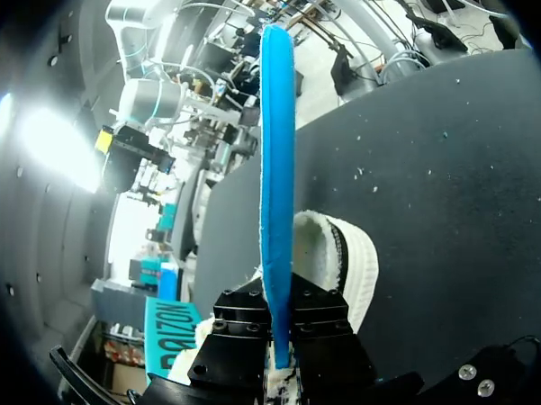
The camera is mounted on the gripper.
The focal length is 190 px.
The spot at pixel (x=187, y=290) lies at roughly 1.11 metres from the camera.
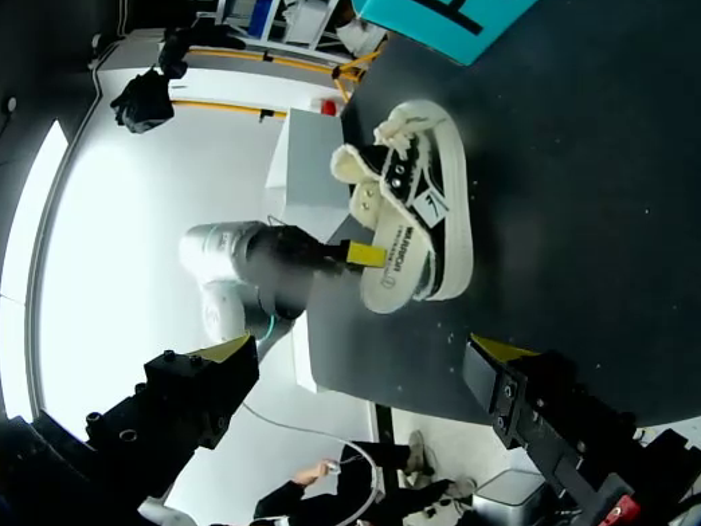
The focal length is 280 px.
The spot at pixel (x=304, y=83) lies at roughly 2.00 metres from the camera.
